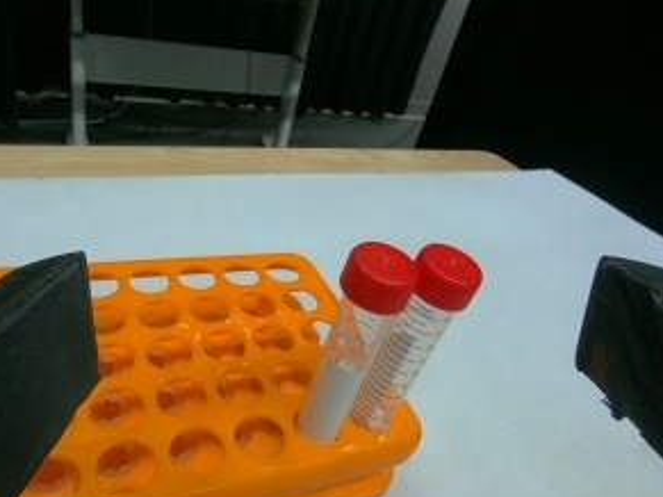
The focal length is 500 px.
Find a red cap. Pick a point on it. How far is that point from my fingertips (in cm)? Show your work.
Where the fingertips would meet: at (331, 286), depth: about 11.4 cm
Red cap: at (379, 279), depth: about 13.6 cm
Forward = object depth - fingertip depth = 13.6 - 11.4 = 2.2 cm
Right of the fingertips: about 1.5 cm
Down from the fingertips: about 0.0 cm
Straight-line distance = sqrt(forward^2 + right^2 + down^2) = sqrt(2.2^2 + 1.5^2 + 0.0^2) = 2.7 cm
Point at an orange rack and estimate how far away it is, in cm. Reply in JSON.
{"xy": [183, 452], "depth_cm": 16.7}
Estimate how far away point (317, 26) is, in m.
2.196
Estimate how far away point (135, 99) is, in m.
2.111
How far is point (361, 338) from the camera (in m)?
0.149
